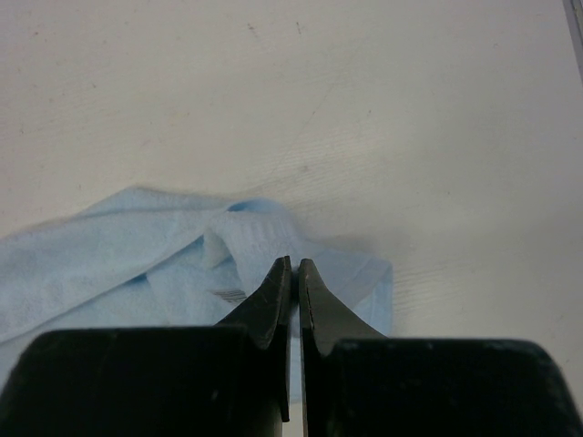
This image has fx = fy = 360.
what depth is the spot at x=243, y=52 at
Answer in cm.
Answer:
31.7 cm
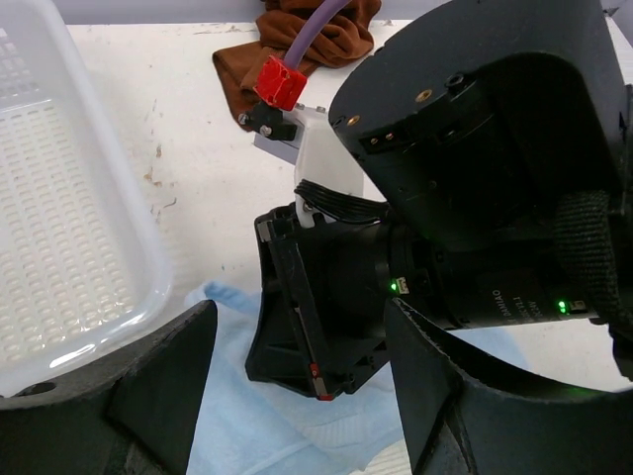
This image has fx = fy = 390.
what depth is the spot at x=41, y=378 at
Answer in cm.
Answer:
23.7 cm
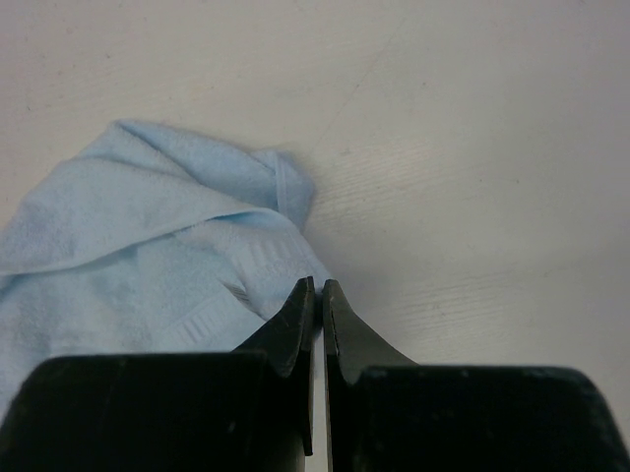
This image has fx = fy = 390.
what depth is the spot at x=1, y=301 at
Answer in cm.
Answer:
31.2 cm
